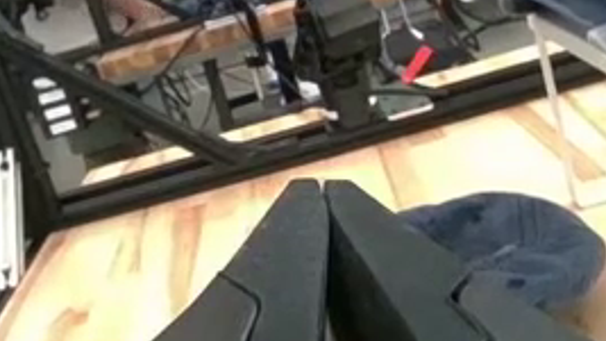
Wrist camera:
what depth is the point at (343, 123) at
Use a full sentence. From where the picture was taken, the point at (343, 123) is about 31.9 in away.
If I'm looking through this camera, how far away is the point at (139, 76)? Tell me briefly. The point at (139, 76) sits 77.0 in from the camera.
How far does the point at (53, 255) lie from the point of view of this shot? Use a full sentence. Seen from the camera, the point at (53, 255) lies at a depth of 30.5 in.
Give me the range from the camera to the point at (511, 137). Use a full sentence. By my estimate, the point at (511, 137) is 28.5 in from the camera.
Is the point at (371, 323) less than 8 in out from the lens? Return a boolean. True
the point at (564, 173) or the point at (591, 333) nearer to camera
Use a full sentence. Measured from the camera, the closer of the point at (564, 173) and the point at (591, 333) is the point at (591, 333).
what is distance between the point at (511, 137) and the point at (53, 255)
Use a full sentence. distance from the point at (511, 137) to the point at (53, 255) is roughly 19.0 in
